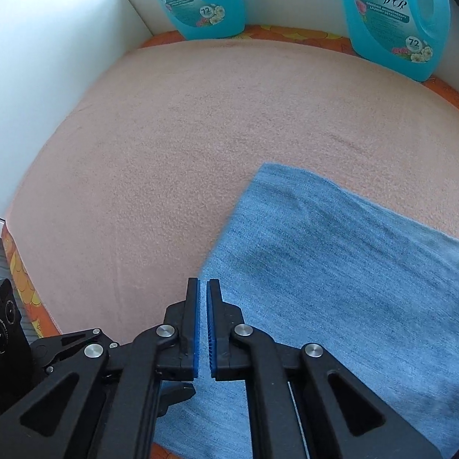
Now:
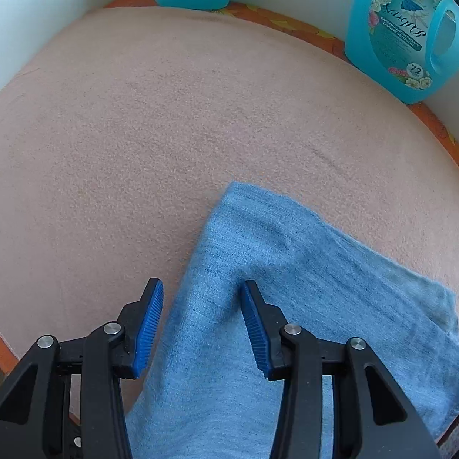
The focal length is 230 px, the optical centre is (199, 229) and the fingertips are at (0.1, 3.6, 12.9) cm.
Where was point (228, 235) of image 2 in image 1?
[254, 205]
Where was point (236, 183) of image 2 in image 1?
[261, 168]
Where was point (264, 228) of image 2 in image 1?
[282, 195]
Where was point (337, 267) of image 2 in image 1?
[367, 231]
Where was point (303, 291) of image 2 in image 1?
[334, 256]
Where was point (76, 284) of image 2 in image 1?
[132, 271]
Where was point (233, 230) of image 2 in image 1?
[258, 200]
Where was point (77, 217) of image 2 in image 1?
[134, 215]
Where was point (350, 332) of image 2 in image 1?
[389, 299]
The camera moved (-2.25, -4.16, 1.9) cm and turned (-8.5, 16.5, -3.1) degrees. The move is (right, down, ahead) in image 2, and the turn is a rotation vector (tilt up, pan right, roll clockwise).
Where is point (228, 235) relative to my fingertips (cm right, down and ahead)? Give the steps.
Same point in image 1: (254, 205)
Lens distortion: small
With the camera's turn undone = (254, 205) rotated by (8.5, -16.5, 3.1) degrees = (189, 172)
Disparity in y = 172 − 235 = -63 px
Pixels from centre = 172 − 229 = -57 px
Depth = (focal length × move down − pixels from centre × move ahead) / disparity = (230 × (-4.16) − (-57) × 1.9) / (-63) = (-956.8 − (-108.3)) / (-63) = -848.5 / (-63) = 13.5 cm
Right of the camera = (x − centre x) × depth / focal length = (228 − 199) × 13.5 / 230 = 1.7 cm
Down from the camera = (y − centre y) × depth / focal length = (235 − 229) × 13.5 / 230 = 0.4 cm
From the fingertips = (right, down, depth) − fingertips = (1.7, 0.4, 13.5) − (0.1, 3.6, 12.9) = (1.6, -3.2, 0.6) cm
Between the fingers? no
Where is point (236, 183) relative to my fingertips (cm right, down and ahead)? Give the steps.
Same point in image 1: (261, 168)
Lens distortion: small
With the camera's turn undone = (261, 168) rotated by (8.5, -16.5, 3.1) degrees = (199, 134)
Disparity in y = 134 − 183 = -49 px
Pixels from centre = 134 − 229 = -95 px
Depth = (focal length × move down − pixels from centre × move ahead) / disparity = (230 × (-4.16) − (-95) × 1.9) / (-49) = (-956.8 − (-180.5)) / (-49) = -776.3 / (-49) = 15.8 cm
Right of the camera = (x − centre x) × depth / focal length = (236 − 199) × 15.8 / 230 = 2.5 cm
Down from the camera = (y − centre y) × depth / focal length = (183 − 229) × 15.8 / 230 = -3.2 cm
From the fingertips = (right, down, depth) − fingertips = (2.5, -3.2, 15.8) − (0.1, 3.6, 12.9) = (2.4, -6.8, 2.9) cm
Between the fingers? no
